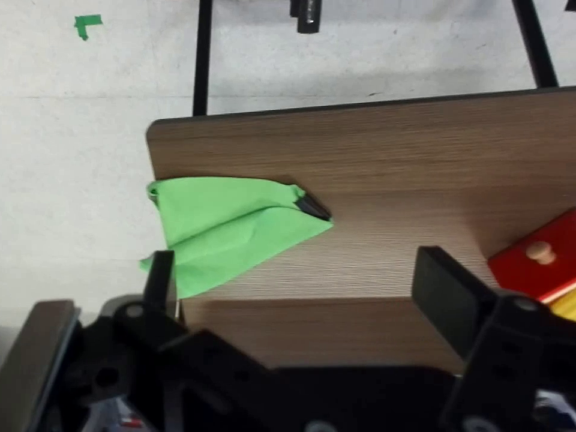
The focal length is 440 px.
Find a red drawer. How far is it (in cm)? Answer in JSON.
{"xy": [573, 254], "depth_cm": 51.1}
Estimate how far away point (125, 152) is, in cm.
156.3
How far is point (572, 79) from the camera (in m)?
1.216
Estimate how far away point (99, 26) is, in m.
1.326
